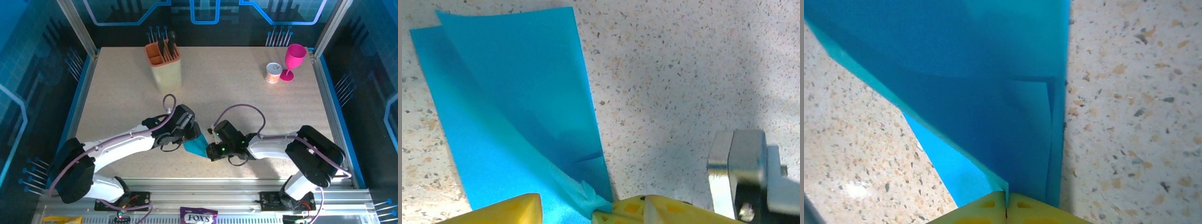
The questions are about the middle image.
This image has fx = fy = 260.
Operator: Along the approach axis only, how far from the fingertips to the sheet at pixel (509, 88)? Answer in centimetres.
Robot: Around 8.0 centimetres forward.
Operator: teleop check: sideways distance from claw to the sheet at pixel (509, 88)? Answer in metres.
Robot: Just about 0.051 metres to the left.
